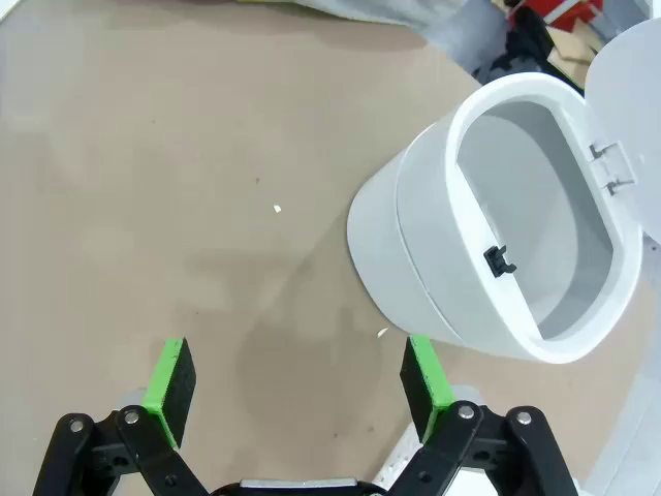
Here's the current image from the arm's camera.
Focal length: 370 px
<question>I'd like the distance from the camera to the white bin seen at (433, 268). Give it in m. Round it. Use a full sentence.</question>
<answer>The white bin seen at (433, 268) appears at a camera distance of 0.16 m.</answer>
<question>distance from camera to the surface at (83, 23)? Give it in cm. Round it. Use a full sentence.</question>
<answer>The surface at (83, 23) lies at roughly 22 cm from the camera.</answer>
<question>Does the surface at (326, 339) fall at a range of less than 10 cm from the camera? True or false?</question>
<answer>false</answer>
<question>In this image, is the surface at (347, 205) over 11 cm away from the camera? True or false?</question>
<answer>true</answer>
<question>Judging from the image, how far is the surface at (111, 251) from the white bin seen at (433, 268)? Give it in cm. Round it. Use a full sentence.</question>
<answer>The surface at (111, 251) and the white bin seen at (433, 268) are 20 cm apart.</answer>
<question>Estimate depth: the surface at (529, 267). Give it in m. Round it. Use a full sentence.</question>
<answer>The range from the camera to the surface at (529, 267) is 0.25 m.</answer>
